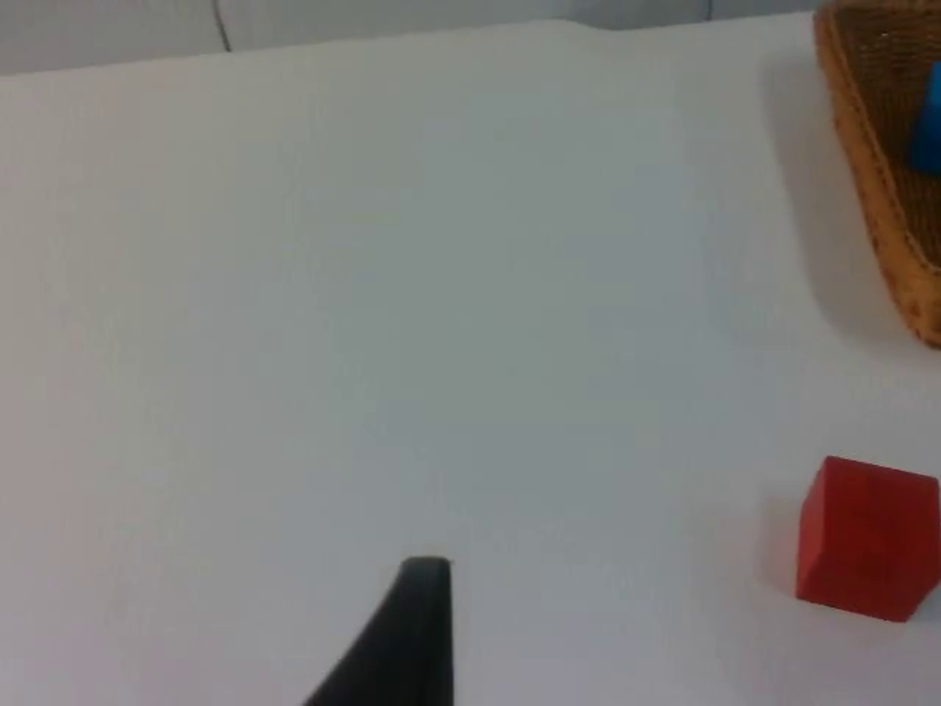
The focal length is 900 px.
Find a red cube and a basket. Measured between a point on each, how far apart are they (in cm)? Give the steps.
Red cube: pixel (868, 539), depth ≈ 38.6 cm
Basket: pixel (882, 191), depth ≈ 50.4 cm
Offset across the image ≈ 18.0 cm
Depth offset = 50.4 − 38.6 = 11.8 cm
Total distance = √(offset across the image² + depth offset²) = √(18.0² + 11.8²) = 21.5 cm
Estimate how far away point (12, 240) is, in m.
0.594
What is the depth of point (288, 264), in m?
0.574
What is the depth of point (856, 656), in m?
0.404
